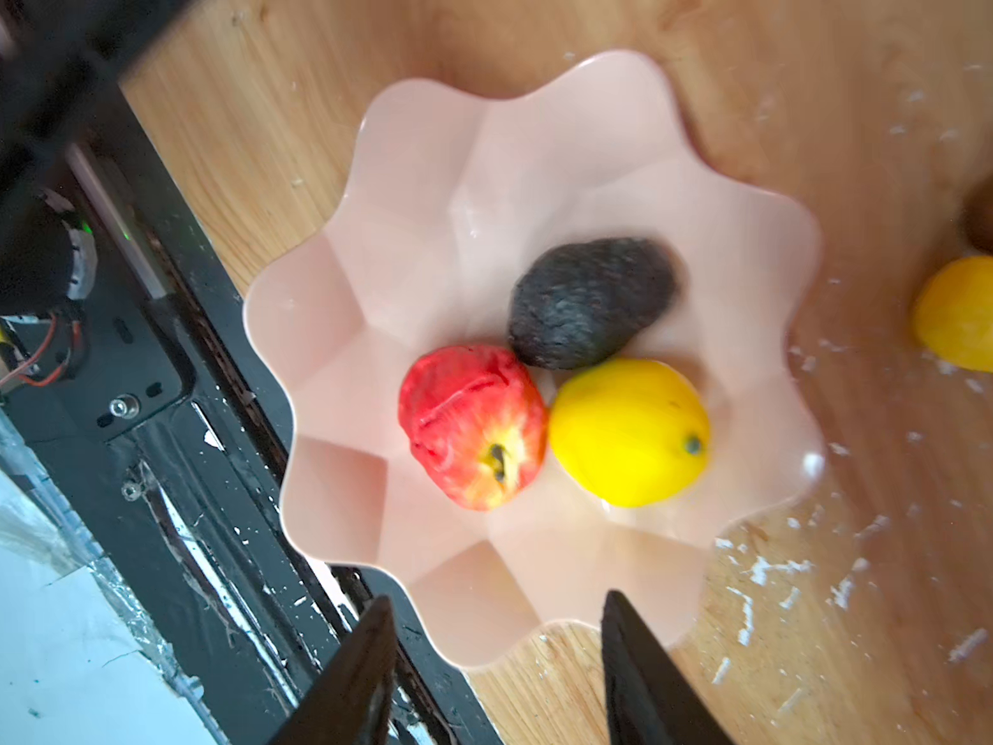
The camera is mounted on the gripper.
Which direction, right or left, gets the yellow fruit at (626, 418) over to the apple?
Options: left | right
left
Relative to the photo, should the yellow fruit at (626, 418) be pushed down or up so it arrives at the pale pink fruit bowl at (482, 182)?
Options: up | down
up
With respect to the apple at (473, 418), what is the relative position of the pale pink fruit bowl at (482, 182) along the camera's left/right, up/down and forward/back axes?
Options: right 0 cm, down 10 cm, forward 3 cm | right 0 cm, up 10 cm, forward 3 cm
right 0 cm, up 10 cm, forward 3 cm
